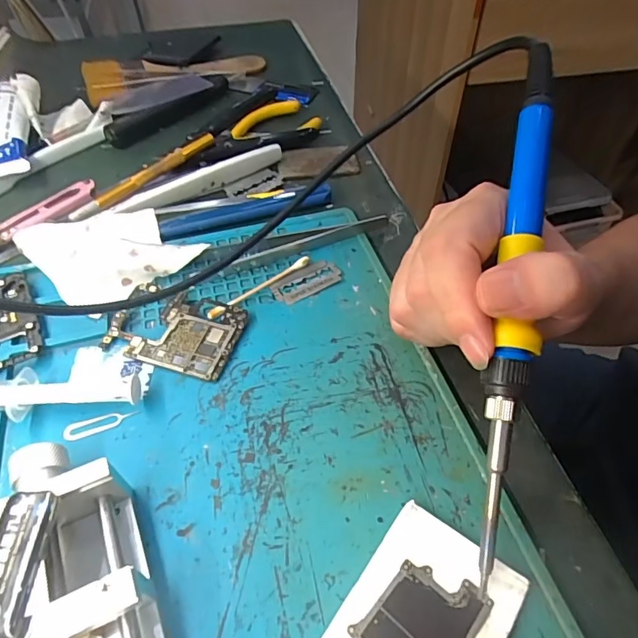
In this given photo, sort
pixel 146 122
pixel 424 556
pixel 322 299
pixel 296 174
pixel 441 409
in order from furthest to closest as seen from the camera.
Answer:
pixel 146 122, pixel 296 174, pixel 322 299, pixel 441 409, pixel 424 556

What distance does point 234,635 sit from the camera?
165 mm

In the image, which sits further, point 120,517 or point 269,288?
point 269,288

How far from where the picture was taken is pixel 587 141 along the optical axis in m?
1.188

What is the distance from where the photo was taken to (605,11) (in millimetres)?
698

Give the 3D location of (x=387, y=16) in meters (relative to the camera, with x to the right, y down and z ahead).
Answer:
(0.139, -0.609, 0.959)

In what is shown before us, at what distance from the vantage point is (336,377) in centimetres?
23.5

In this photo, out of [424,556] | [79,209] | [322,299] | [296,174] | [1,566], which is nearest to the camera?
[1,566]

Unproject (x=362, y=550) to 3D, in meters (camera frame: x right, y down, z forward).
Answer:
(0.018, 0.093, 0.183)

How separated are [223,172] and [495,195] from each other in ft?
0.680

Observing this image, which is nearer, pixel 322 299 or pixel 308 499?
pixel 308 499

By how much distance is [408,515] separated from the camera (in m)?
0.185

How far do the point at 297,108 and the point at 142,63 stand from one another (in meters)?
0.160

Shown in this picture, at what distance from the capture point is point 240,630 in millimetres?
166

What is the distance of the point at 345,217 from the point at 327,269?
0.051 metres

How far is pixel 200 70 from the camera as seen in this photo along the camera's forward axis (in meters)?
0.445

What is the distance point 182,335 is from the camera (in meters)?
0.249

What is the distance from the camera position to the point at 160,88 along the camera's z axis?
41.8cm

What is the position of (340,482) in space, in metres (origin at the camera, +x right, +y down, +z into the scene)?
(0.009, 0.072, 0.201)

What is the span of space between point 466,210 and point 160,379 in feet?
0.543

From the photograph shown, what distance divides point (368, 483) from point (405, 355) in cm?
7.1

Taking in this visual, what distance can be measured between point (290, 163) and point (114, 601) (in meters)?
0.299

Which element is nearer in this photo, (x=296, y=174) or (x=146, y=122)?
(x=296, y=174)
